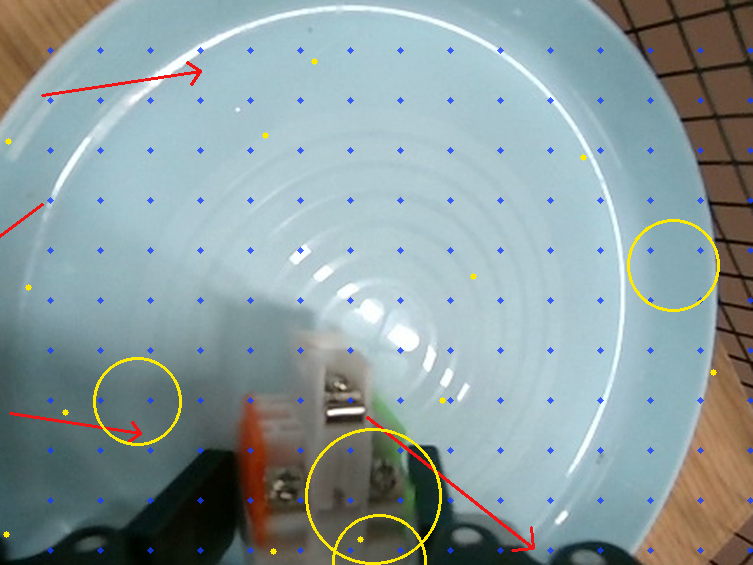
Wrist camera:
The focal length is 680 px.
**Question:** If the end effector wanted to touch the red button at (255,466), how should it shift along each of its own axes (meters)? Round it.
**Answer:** 0.01 m to the left, 0.03 m up, 0.04 m back

